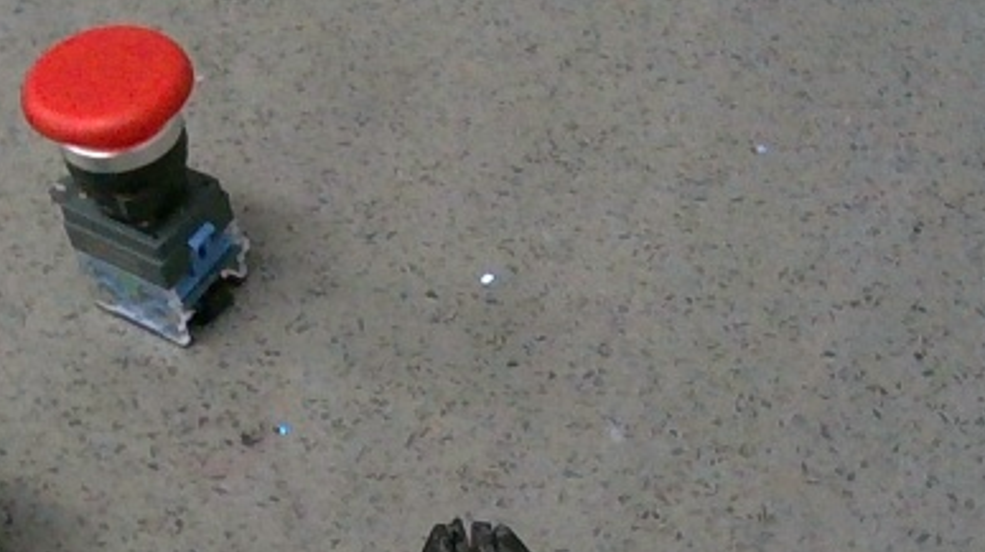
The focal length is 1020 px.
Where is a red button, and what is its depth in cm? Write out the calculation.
Pixel: (105, 87)
Endpoints: (24, 89), (192, 89)
Apparent span = 192 - 24 = 168 px
True span: about 3.7 cm
Distance from the camera = focal length * true span / apparent span = 1020 * 3.7 / 168 = 22.5 cm
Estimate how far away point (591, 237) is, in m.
0.291
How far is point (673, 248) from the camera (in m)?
0.287
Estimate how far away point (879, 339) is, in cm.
26.3
